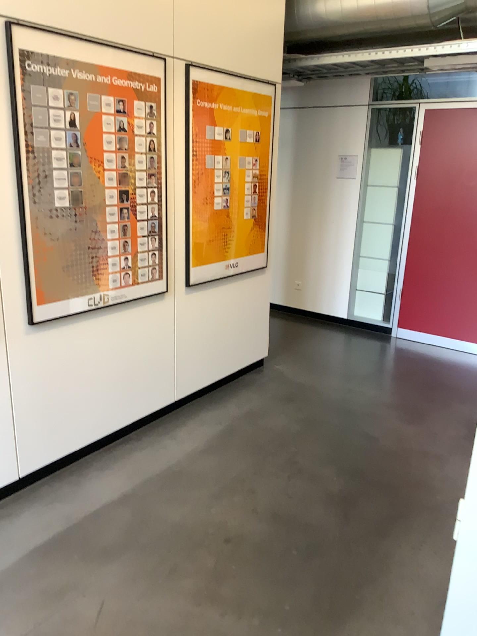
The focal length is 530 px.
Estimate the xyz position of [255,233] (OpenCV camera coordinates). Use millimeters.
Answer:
(133, -563, 3840)

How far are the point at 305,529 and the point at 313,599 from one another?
40cm

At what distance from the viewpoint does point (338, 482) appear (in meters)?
2.78

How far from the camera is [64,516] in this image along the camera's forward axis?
8.03ft

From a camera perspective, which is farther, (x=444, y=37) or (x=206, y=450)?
(x=444, y=37)

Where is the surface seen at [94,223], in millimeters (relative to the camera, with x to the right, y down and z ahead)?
(-724, -442, 2674)

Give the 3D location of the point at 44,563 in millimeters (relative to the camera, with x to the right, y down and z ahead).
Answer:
(-788, 1034, 2160)

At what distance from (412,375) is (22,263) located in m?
3.12

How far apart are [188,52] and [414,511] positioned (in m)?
2.73

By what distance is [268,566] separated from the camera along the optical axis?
2.18 meters

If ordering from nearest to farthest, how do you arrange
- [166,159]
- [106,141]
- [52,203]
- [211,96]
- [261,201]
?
[52,203] → [106,141] → [166,159] → [211,96] → [261,201]

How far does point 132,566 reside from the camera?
2154 millimetres

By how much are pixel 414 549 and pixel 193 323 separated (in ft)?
6.21

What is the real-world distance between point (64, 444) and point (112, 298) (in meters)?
0.82

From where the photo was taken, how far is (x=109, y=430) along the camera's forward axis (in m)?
3.05

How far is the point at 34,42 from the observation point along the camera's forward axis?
226 cm

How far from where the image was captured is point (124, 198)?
2799 mm

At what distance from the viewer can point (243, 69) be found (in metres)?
3.40

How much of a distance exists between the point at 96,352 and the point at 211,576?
1.31m

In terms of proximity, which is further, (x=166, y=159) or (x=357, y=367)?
(x=357, y=367)

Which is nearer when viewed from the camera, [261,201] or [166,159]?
[166,159]

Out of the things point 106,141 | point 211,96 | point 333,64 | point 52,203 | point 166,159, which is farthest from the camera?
point 333,64

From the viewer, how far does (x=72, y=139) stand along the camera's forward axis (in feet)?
8.12
